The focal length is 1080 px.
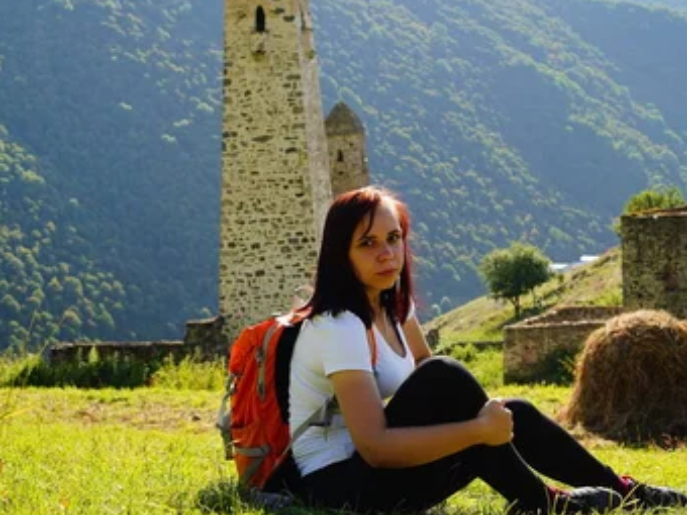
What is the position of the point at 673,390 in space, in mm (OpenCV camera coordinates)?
(2644, 1066, 8683)

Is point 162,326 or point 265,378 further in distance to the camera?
point 162,326

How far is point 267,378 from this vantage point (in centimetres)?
441

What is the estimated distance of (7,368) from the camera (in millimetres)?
14456

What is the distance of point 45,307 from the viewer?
49885 mm

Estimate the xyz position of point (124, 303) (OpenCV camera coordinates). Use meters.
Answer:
(-10.81, 2.29, 53.67)

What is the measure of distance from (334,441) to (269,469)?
0.33 m

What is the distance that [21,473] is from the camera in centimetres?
513

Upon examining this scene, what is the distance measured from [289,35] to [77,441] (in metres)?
12.8

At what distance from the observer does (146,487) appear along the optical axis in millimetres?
4811

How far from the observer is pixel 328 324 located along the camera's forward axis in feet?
13.2

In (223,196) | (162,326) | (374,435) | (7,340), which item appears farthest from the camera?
(162,326)

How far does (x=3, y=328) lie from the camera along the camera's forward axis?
145 ft

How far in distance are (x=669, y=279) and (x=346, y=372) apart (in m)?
10.6

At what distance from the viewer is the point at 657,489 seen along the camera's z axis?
14.7ft

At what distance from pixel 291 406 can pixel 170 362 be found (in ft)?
40.0

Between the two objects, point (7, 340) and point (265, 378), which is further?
point (7, 340)

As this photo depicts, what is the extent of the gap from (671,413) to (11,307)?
42734mm

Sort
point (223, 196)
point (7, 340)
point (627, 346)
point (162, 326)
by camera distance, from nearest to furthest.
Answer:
point (627, 346) → point (223, 196) → point (7, 340) → point (162, 326)

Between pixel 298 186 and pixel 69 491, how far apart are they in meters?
14.9

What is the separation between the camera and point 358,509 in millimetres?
4180

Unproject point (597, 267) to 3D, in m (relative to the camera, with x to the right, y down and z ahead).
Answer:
(8.61, 0.34, 36.75)

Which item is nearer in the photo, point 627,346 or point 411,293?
point 411,293
